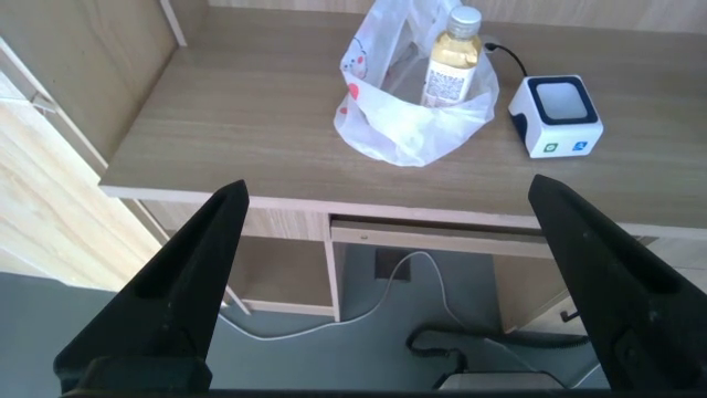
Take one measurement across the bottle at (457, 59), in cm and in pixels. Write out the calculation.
Physical size ≈ 5.7 cm
Opposite edges: (432, 51), (475, 65)
Apparent size = √((475 - 432)² + (65 - 51)²) = 45 px
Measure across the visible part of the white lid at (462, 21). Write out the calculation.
Physical size ≈ 3.7 cm
Opposite edges: (448, 19), (480, 24)
Apparent size = √((480 - 448)² + (24 - 19)²) = 32 px
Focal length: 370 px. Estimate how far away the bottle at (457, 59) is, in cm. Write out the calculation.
Depth = focal length · physical size / apparent size = 370 · 5.7 / 45 = 46.9 cm
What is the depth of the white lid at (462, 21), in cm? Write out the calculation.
Depth = focal length · physical size / apparent size = 370 · 3.7 / 32 = 42.8 cm
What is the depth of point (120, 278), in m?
0.972
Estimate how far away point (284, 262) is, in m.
1.072
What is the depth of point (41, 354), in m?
1.048
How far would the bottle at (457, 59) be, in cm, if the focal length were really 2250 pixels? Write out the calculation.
Depth = focal length · physical size / apparent size = 2250 · 5.7 / 45 = 285.0 cm
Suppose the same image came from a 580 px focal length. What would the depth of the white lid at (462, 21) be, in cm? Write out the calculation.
Depth = focal length · physical size / apparent size = 580 · 3.7 / 32 = 67.1 cm
